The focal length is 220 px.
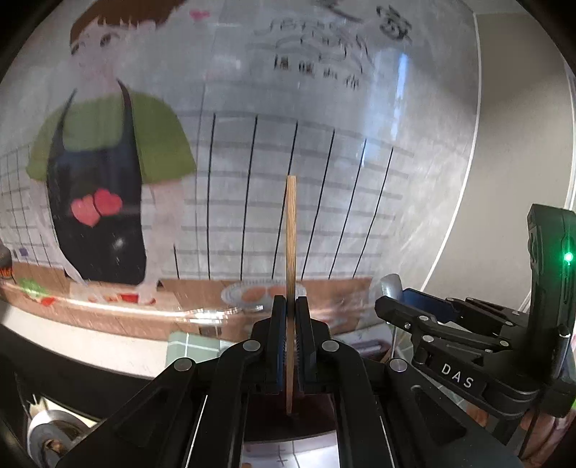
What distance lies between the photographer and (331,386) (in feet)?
0.22

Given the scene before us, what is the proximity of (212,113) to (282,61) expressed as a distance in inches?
3.41

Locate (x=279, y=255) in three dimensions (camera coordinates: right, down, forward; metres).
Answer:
(-0.012, 0.015, 0.272)

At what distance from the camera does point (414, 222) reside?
0.30m

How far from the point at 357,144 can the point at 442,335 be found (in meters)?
0.21

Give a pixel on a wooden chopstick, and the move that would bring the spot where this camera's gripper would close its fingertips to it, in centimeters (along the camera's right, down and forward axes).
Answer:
[291,230], offset (0.1, -4.1, -1.5)

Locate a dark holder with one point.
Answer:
(288, 421)

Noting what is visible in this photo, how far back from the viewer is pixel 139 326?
0.26m

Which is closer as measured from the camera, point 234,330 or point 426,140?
point 426,140

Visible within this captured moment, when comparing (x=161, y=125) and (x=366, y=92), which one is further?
(x=366, y=92)

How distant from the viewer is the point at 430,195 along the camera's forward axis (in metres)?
0.28

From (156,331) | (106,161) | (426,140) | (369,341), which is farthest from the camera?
(369,341)

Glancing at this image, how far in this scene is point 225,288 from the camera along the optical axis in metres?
0.28

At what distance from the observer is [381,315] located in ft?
0.53

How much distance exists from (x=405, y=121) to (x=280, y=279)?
0.26 meters

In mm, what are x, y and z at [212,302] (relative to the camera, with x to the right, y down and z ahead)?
(-105, 81, 284)

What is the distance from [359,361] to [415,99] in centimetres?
29.7

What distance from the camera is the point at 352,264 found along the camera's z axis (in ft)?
1.00

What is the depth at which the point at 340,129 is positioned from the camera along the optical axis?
0.693 feet
